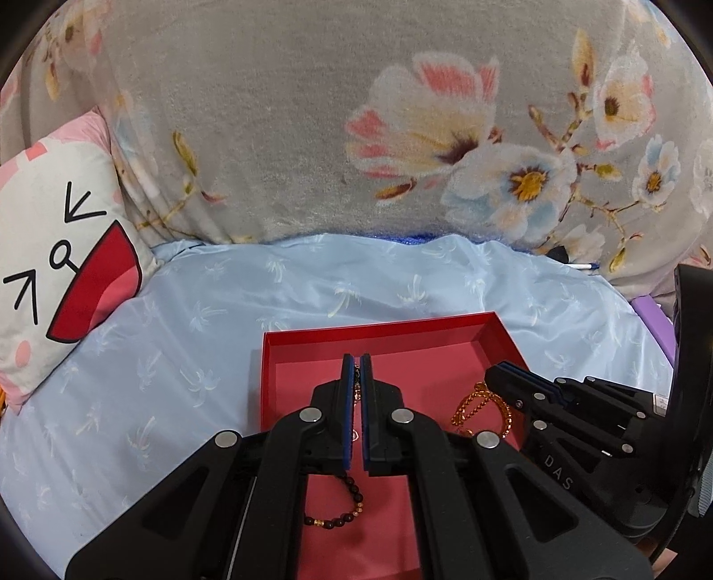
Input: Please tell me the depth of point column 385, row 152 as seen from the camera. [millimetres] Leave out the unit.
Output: 304
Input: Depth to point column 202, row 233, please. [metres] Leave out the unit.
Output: 0.387
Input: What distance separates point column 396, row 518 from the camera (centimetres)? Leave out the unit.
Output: 16.0
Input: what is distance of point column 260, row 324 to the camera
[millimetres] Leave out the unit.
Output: 293
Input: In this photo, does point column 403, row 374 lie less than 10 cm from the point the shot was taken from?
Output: No
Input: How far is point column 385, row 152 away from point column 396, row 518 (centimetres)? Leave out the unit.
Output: 37.7
